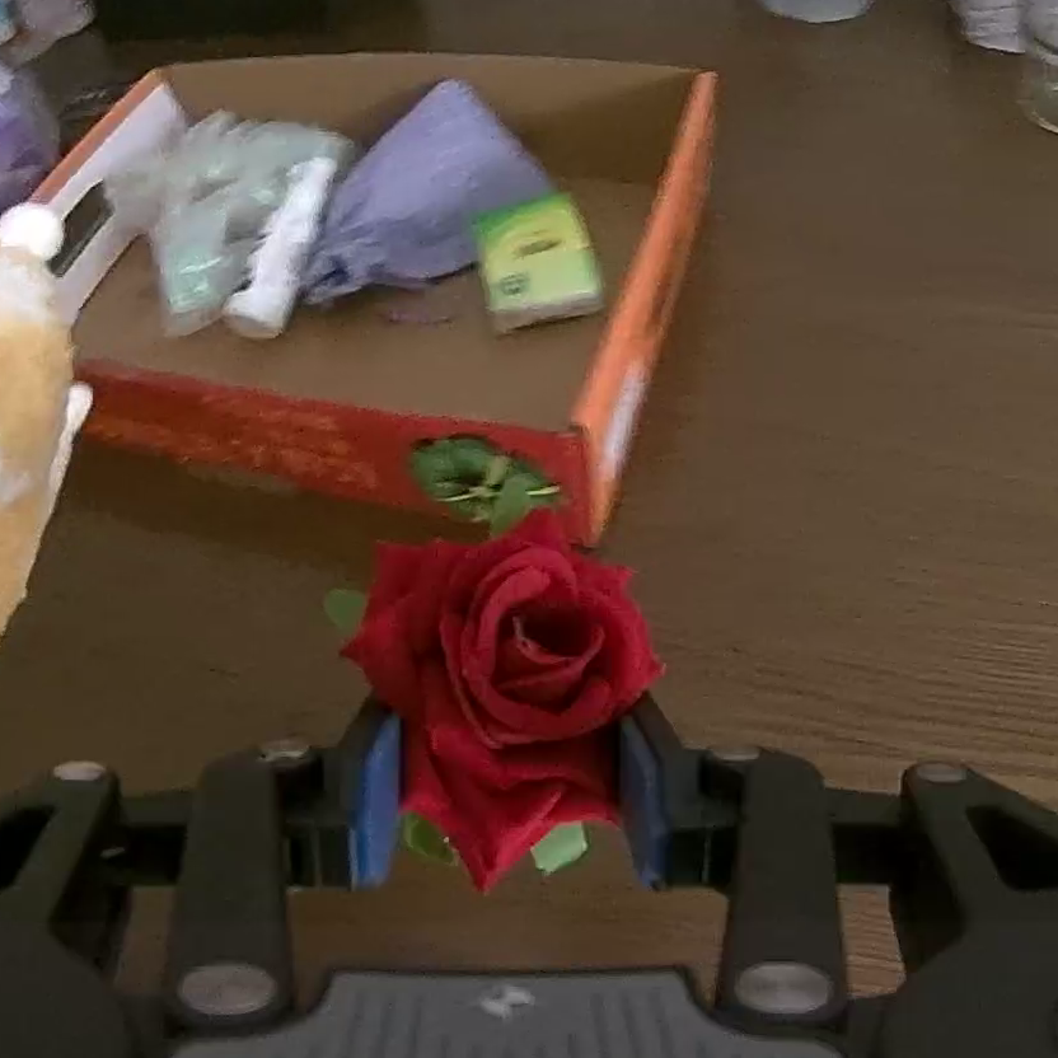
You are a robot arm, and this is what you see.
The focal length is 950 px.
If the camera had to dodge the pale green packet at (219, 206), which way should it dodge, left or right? right
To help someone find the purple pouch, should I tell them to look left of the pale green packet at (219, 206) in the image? no
